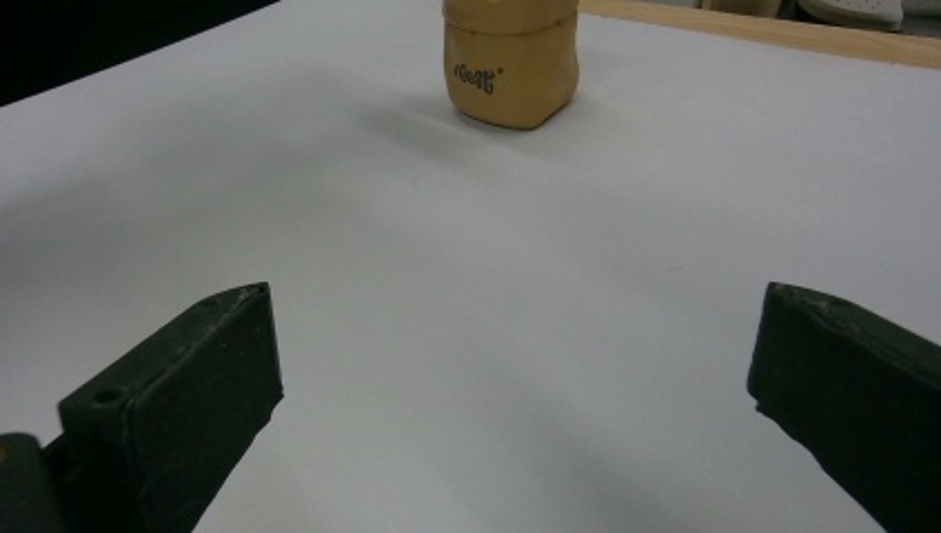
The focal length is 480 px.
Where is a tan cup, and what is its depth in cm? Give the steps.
Position in the image: (511, 61)
Edges: (444, 64), (575, 64)
Size in the image = 575 - 444 = 131 px
True size ≈ 7.9 cm
Distance = focal length * true size / size in the image = 480 * 7.9 / 131 = 28.9 cm
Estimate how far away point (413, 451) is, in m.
0.16
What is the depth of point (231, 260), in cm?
24.9
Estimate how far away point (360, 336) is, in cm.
20.1
